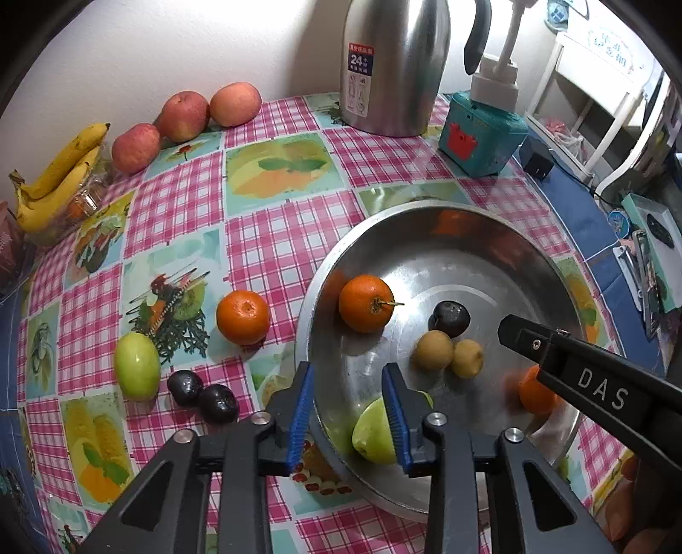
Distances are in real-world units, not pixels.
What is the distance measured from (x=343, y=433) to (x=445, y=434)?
0.266 feet

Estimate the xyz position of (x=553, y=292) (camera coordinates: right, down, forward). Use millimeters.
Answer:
(183, -6, 177)

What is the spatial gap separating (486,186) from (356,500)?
331 mm

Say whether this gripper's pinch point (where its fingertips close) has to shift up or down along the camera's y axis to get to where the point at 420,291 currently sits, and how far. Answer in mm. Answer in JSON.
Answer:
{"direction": "up", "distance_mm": 41}

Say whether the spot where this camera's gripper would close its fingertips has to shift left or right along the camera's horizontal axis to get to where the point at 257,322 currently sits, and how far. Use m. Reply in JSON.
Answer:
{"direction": "left", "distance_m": 0.054}

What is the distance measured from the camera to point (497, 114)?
18.2 centimetres

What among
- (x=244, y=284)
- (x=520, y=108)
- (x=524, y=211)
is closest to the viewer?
(x=244, y=284)

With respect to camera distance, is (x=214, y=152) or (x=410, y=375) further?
(x=214, y=152)

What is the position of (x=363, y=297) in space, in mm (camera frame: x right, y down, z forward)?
(11, -1, 156)

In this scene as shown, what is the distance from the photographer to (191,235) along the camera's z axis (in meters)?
0.206

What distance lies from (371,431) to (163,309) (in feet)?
0.599

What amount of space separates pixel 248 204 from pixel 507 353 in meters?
0.260

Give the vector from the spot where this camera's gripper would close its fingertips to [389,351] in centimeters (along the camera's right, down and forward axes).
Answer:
(3.0, 0.0, 4.5)

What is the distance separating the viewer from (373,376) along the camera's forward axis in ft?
0.553

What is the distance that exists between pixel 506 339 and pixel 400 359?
0.239ft

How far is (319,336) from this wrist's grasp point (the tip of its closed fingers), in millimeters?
30

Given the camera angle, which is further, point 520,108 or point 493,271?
point 520,108

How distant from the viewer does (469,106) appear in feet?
0.629

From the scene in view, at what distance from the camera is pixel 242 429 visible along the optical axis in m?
0.073

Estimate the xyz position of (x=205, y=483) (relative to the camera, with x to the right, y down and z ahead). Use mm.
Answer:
(-44, 57, 59)

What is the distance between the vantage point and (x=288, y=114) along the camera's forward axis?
29.5cm

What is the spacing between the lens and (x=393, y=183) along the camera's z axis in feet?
0.780

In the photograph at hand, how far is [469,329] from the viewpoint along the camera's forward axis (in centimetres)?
18.5

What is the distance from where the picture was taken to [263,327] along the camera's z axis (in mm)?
159

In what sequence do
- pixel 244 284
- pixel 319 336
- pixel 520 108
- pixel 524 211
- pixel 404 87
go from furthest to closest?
pixel 520 108
pixel 524 211
pixel 404 87
pixel 244 284
pixel 319 336

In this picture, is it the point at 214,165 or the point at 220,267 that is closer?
the point at 220,267

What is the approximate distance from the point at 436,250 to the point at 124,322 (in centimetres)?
28.1
